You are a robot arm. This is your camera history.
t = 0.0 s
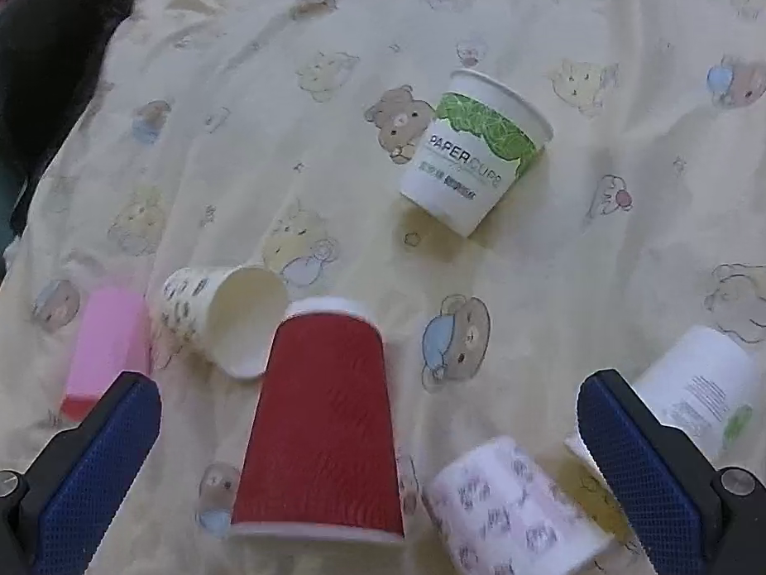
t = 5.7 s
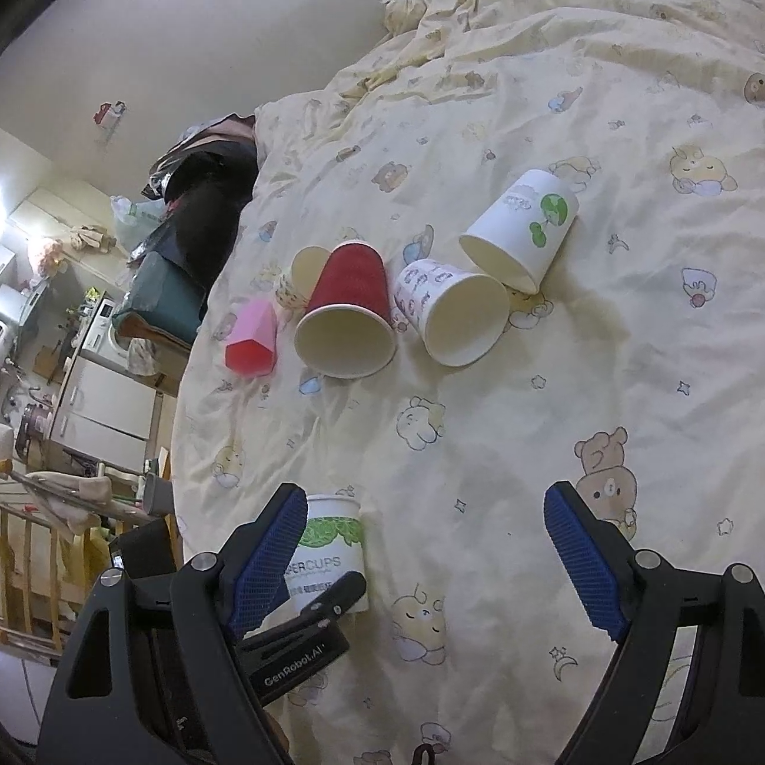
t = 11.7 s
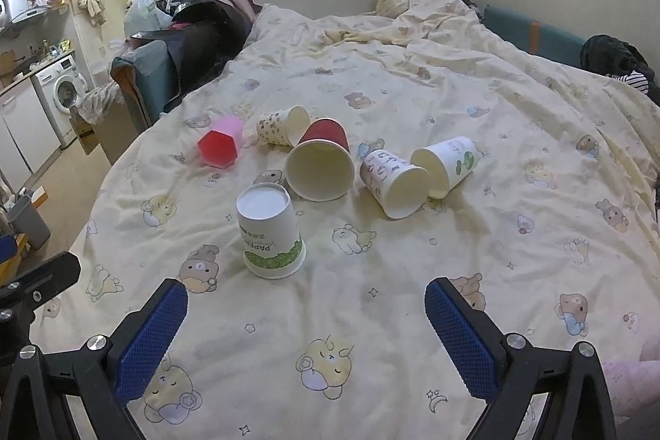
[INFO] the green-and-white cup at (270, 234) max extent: 0.100 meters.
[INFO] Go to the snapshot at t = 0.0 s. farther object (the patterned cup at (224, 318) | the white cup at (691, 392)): The patterned cup.
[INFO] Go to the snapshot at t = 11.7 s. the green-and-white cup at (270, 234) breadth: 0.055 meters.
